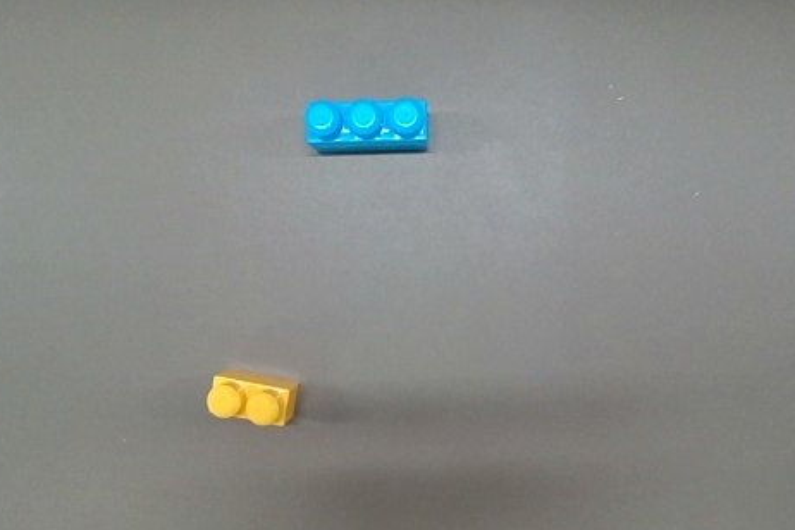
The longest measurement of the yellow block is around 68 millimeters.
